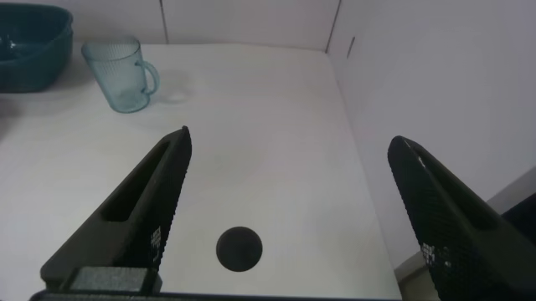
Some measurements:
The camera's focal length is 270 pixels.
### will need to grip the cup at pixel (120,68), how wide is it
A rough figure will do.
The physical width of the cup at pixel (120,68) comes out to 8 centimetres.

